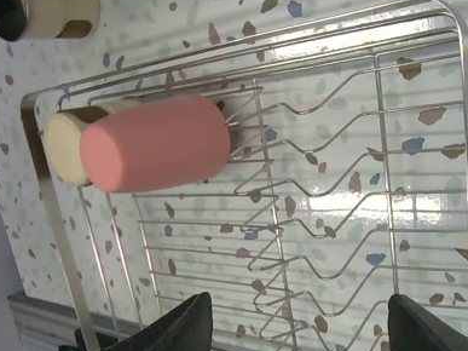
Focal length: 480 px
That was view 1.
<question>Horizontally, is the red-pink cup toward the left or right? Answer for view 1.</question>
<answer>Left</answer>
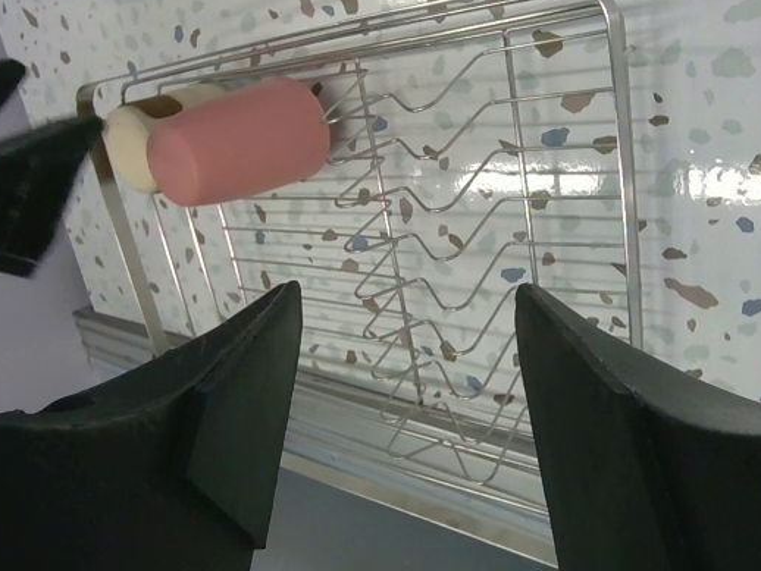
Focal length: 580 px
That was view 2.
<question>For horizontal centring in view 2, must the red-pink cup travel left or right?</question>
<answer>Right</answer>
